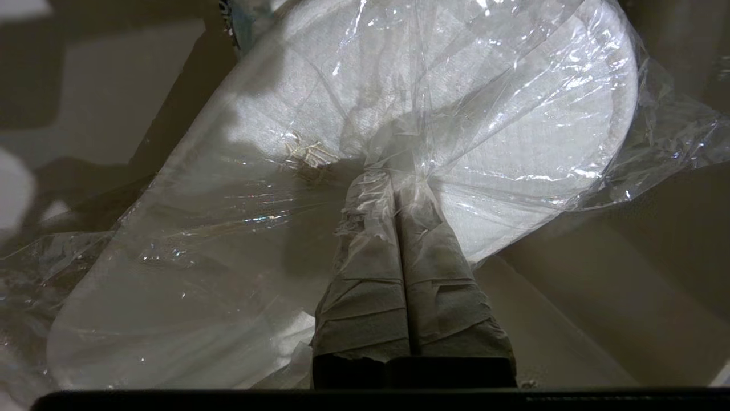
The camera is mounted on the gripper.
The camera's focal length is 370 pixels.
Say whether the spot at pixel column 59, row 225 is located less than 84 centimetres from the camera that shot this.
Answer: yep
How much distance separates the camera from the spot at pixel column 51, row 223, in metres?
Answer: 0.496 metres
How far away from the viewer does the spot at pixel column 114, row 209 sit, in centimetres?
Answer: 51.1 centimetres
